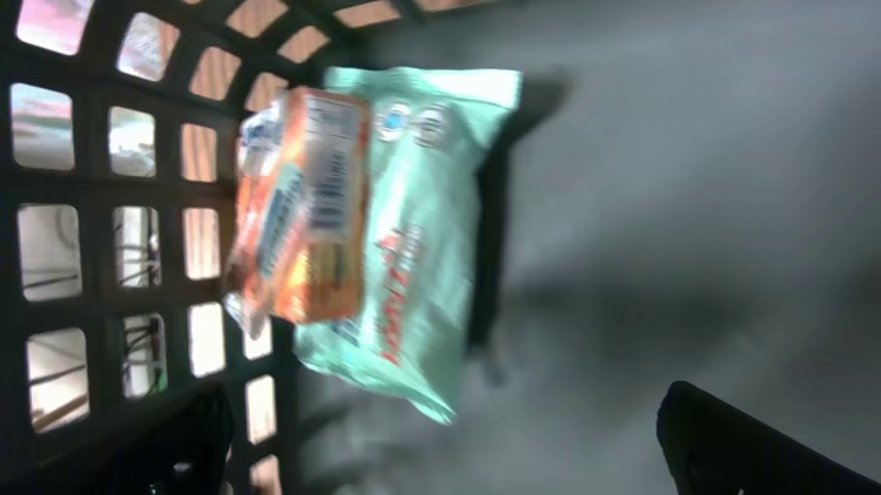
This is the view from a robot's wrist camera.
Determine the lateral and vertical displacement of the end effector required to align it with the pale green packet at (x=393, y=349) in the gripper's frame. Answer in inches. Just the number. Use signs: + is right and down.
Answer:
-0.6, 0.9
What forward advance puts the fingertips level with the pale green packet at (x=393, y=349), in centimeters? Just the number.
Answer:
4.6
